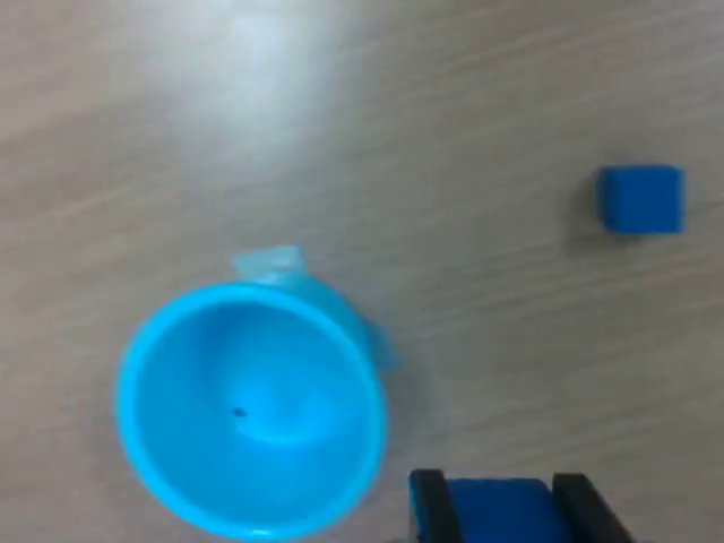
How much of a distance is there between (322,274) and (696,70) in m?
0.181

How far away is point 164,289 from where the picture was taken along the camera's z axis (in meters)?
0.328

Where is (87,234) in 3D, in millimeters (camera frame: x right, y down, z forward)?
(-128, -18, 326)

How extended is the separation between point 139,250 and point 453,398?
0.163 meters

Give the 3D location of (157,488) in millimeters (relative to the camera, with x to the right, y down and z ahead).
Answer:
(-77, 81, 264)

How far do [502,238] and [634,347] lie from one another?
77 mm

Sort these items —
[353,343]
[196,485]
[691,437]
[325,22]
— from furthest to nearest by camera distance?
[691,437]
[325,22]
[196,485]
[353,343]

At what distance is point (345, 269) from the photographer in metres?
0.319

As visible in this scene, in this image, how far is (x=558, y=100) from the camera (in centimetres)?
29.7

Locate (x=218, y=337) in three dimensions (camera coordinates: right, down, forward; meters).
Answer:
(-0.066, 0.030, 0.320)

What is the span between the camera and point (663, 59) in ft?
0.953

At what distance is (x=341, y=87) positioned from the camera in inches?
11.95

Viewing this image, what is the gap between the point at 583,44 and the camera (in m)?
0.292

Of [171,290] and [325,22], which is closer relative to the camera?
[325,22]

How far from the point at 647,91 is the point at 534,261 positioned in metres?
0.085

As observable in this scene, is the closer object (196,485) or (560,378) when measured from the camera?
(196,485)

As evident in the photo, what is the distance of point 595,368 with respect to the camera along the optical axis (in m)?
0.317

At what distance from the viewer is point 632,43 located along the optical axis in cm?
29.0

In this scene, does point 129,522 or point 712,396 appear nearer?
point 712,396

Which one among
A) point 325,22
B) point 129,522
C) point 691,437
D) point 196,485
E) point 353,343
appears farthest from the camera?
point 129,522

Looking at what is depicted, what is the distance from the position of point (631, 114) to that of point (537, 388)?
0.418 ft

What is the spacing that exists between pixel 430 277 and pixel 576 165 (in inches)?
3.14

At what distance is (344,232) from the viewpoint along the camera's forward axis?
31.5 centimetres
